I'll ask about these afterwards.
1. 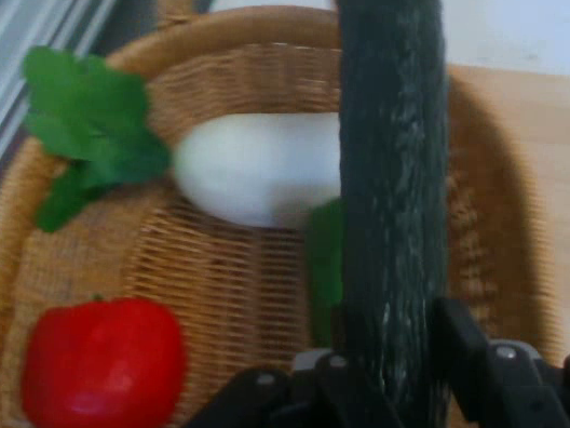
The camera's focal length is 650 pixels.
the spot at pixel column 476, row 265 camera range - 12.5 in
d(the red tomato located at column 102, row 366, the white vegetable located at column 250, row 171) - 4.4 in
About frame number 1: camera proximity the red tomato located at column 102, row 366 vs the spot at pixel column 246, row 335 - the red tomato located at column 102, row 366
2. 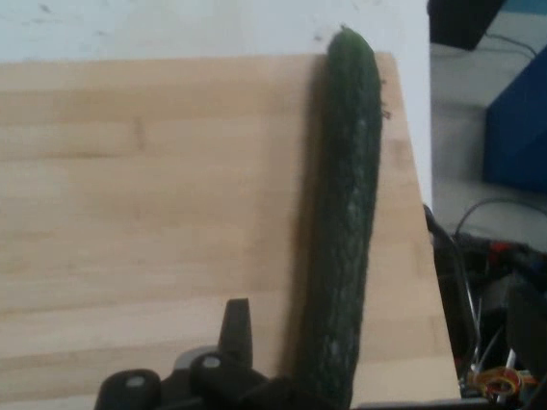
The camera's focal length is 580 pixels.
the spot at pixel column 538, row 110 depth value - 37.4 in
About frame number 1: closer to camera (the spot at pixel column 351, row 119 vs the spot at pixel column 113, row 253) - the spot at pixel column 351, row 119
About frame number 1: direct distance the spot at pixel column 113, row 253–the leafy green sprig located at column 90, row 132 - 2.7 in
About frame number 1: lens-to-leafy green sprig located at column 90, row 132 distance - 13.2 in
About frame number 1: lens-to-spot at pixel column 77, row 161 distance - 13.4 in
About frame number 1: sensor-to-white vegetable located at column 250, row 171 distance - 12.4 in
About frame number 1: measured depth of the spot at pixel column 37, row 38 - 20.2 in
